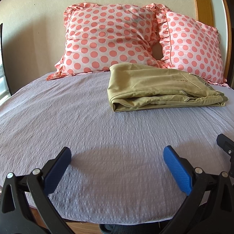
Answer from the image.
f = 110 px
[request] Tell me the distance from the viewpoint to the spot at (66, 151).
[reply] 9.8 centimeters
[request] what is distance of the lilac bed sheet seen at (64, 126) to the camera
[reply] 15.4 centimeters
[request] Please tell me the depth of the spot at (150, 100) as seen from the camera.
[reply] 17.2 centimeters
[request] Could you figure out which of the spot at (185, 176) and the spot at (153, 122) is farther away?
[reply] The spot at (153, 122)
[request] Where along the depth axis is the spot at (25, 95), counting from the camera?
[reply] 27.5 centimeters
